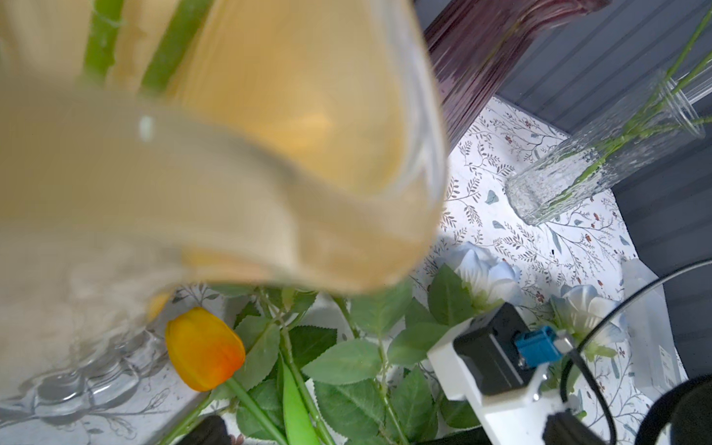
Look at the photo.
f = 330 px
Depth-wise, of point 595,188 and point 470,278, the nearer is point 470,278.
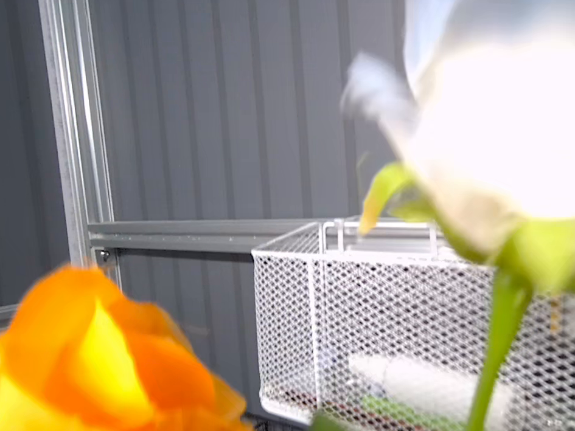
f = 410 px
Depth-wise, of point 65,406 and point 189,106, the nearer is point 65,406.
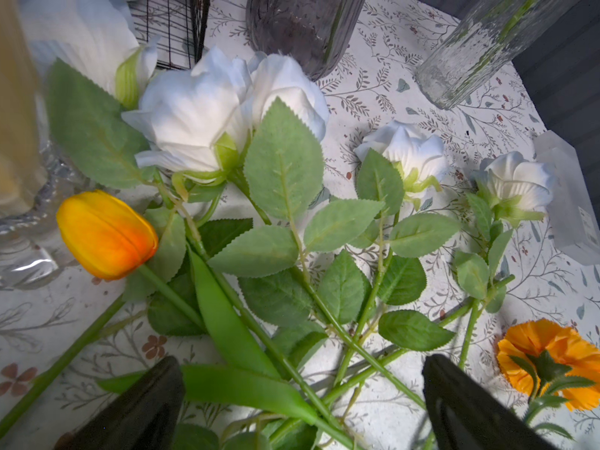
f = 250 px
Depth-wise, of point 489,217 and point 40,344, the nearer is point 40,344.
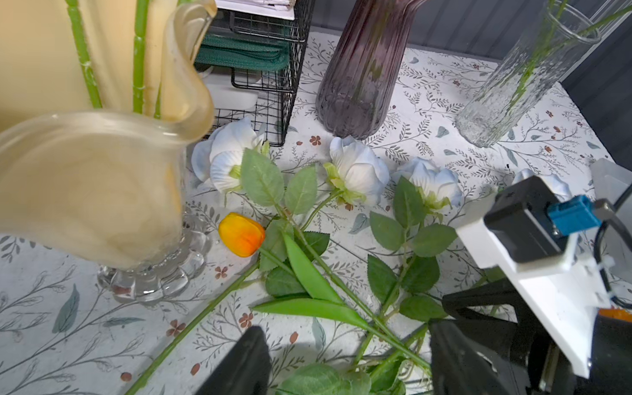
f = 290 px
Depth-wise, of point 320,343 and point 574,169, the nearer is point 320,343.
